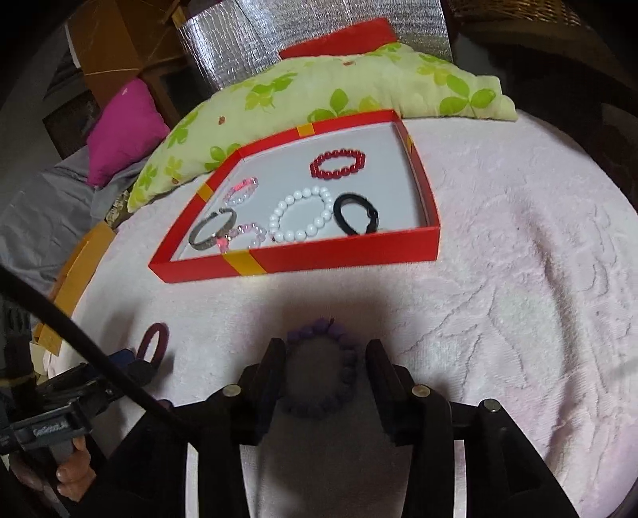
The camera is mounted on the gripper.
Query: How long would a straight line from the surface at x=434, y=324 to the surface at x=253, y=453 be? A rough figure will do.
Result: 5 inches
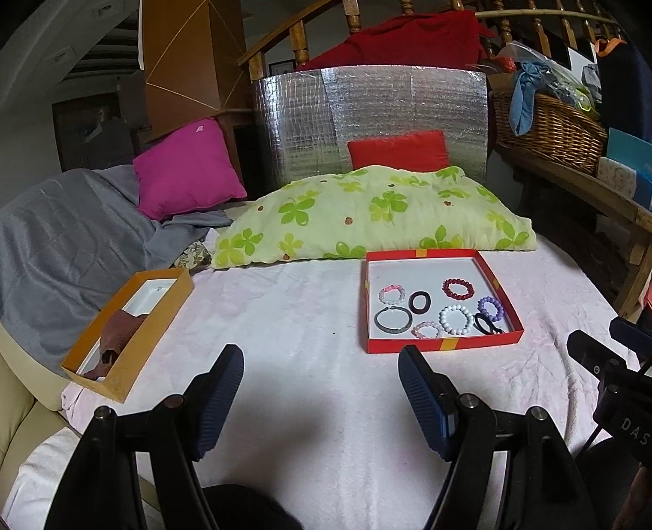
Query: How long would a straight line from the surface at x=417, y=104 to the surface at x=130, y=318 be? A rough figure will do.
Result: 48 inches
